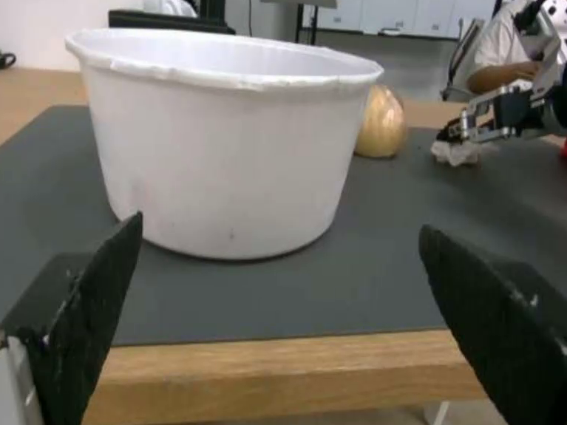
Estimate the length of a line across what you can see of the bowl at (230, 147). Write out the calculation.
True span ≈ 17.7 cm
Edge pixels: (93, 129), (349, 163)
Span in pixels = sqrt((349 - 93)^2 + (163 - 129)^2) = 258 px
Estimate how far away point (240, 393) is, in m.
0.184
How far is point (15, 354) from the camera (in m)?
0.073
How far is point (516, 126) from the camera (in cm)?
37.5
